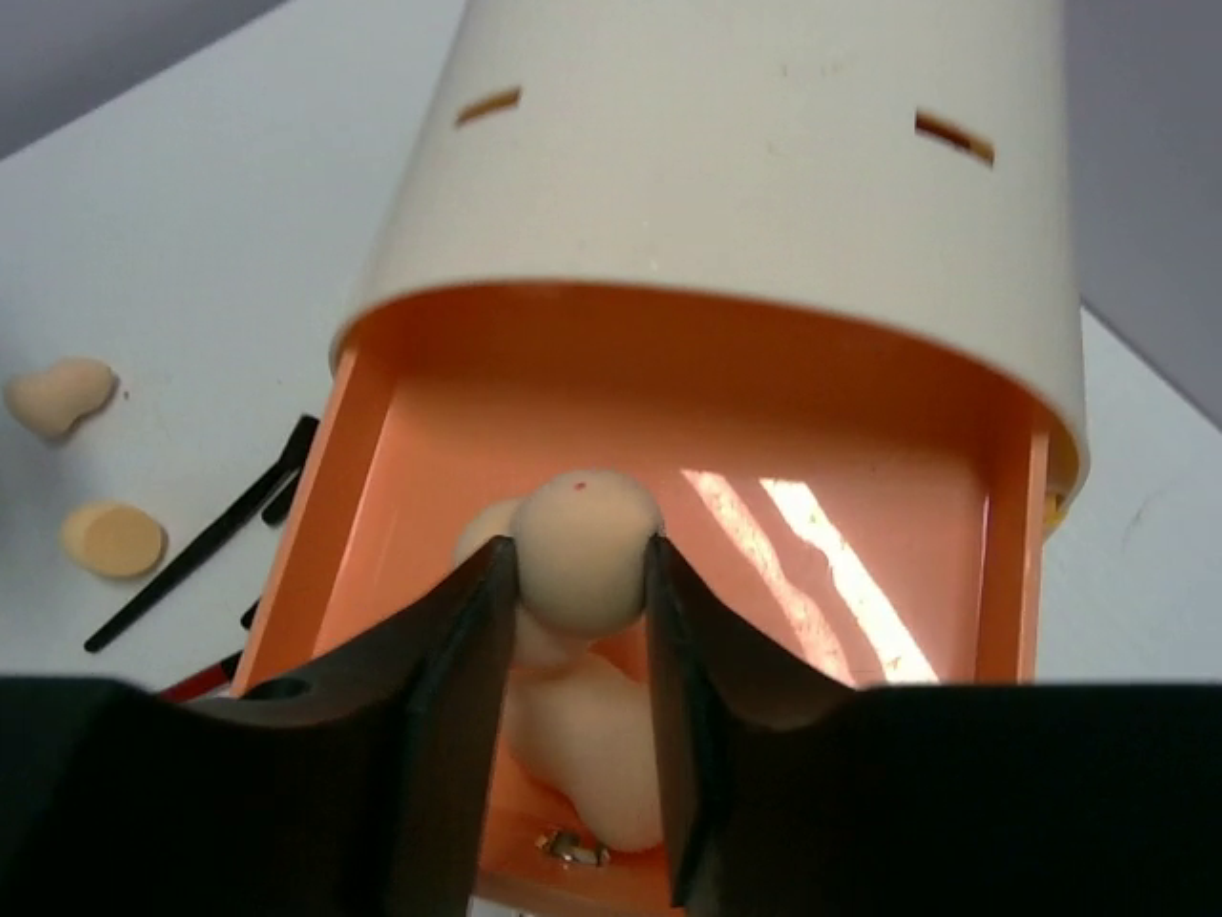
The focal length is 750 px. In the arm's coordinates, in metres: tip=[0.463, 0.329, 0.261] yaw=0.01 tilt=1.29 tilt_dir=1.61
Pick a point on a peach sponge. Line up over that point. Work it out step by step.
Peach sponge: pixel (583, 551)
Going straight down, the gripper lands at: (579, 553)
Gap right in the image ~ 0.002 m
Gap up in the image ~ -0.002 m
Image right, in the arm's axes = (cos(yaw), sin(yaw)) = (cos(0.01), sin(0.01)) = (1.000, 0.010)
Image up, in the arm's axes = (-sin(yaw), cos(yaw)) = (-0.010, 1.000)
Move = gap right * image right + gap up * image up = 0.002 * (1.000, 0.010) + (-0.002) * (-0.010, 1.000) = (0.002, -0.002) m
Goal = tip + move = (0.463, 0.329) + (0.002, -0.002) = (0.465, 0.327) m
Distance to move = sqrt(0.002**2 + (-0.002)**2) = 0.003 m
Lined up before the move (within 0.02 m)? 0.003 < 0.02, so yes
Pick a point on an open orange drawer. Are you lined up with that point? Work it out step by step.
Open orange drawer: pixel (841, 478)
Going straight down, the gripper lands at: (579, 553)
Gap right in the image ~ 0.065 m
Gap up in the image ~ 0.037 m
Image right, in the arm's axes = (cos(yaw), sin(yaw)) = (cos(0.01), sin(0.01)) = (1.000, 0.010)
Image up, in the arm's axes = (-sin(yaw), cos(yaw)) = (-0.010, 1.000)
Move = gap right * image right + gap up * image up = 0.065 * (1.000, 0.010) + 0.037 * (-0.010, 1.000) = (0.065, 0.038) m
Goal = tip + move = (0.463, 0.329) + (0.065, 0.038) = (0.528, 0.367) m
Distance to move = sqrt(0.065**2 + 0.038**2) = 0.075 m
Lined up (within 0.02 m)? 0.075 >= 0.02, so no
